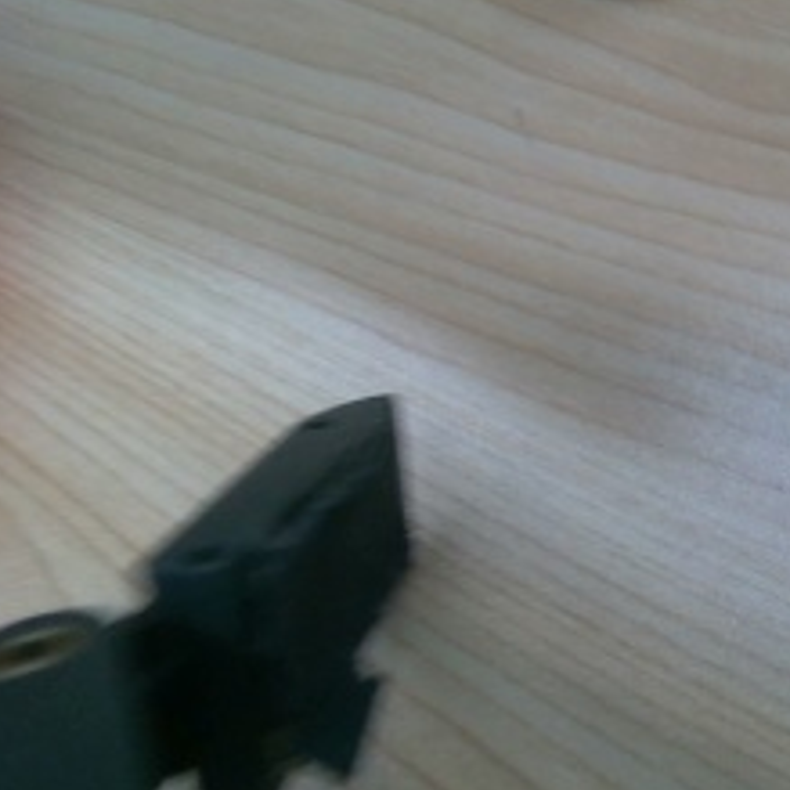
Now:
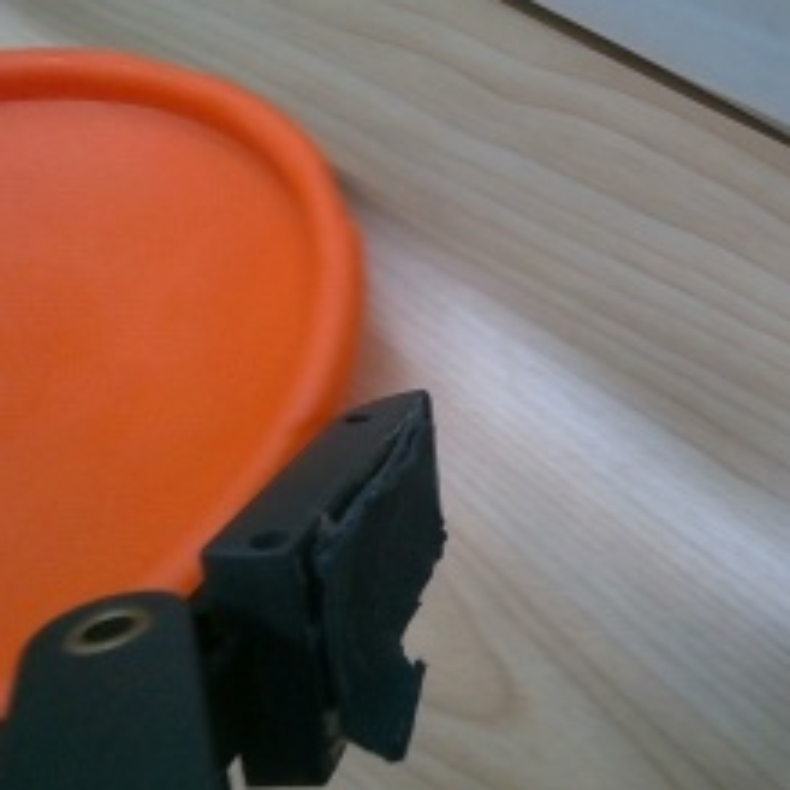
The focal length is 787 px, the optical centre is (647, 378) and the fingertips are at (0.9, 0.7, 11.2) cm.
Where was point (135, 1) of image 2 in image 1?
out of view
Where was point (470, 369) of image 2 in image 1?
[70, 272]
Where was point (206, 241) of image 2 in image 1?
out of view
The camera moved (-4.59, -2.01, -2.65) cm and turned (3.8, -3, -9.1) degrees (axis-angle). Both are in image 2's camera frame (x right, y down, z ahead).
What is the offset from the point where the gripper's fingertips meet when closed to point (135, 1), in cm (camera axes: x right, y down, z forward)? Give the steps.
Match in image 1: out of view, so can't triangulate
Depth by eye ≈ 21.2 cm
Right of the camera ≈ -14.0 cm
Down from the camera ≈ -10.3 cm
From the fingertips = (right, down, depth) − fingertips = (-14.0, -10.3, 21.2) − (0.9, 0.7, 11.2) = (-14.9, -11.0, 10.0) cm
Between the fingers? no
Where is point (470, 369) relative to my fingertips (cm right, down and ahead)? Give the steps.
Match in image 1: (70, 272)
Lens distortion: small
Corrected for the turn = (70, 272) rotated by (-3.8, 3, 9.1) degrees = (155, 245)
Shift in x = 155 − 470 = -315 px
Pixels from centre = 155 − 647 = -492 px
Depth = (focal length × move right − pixels from centre × move ahead) ÷ shift = (787 × (-4.59) − (-492) × (-2.65)) ÷ (-315) = (-3612.33 − 1303.8) ÷ (-315) = -4916.13 ÷ (-315) = 15.6 cm
Right of the camera = (x − centre x) × depth ÷ focal length = (470 − 647) × 15.6 ÷ 787 = -3.5 cm
Down from the camera = (y − centre y) × depth ÷ focal length = (369 − 378) × 15.6 ÷ 787 = -0.2 cm
From the fingertips = (right, down, depth) − fingertips = (-3.5, -0.2, 15.6) − (0.9, 0.7, 11.2) = (-4.4, -0.9, 4.4) cm
Between the fingers? no
